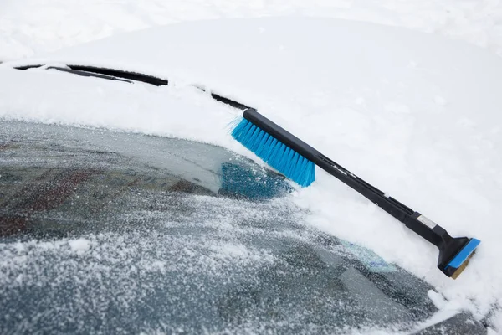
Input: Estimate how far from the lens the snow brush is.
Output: The snow brush sits about 1.019 meters away.
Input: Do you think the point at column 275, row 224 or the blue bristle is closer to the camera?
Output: The closer one is the point at column 275, row 224.
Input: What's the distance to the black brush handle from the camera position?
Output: 0.946 meters from the camera.
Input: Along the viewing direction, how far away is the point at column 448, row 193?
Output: The depth is 0.959 meters.
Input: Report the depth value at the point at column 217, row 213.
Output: The depth is 0.892 meters.
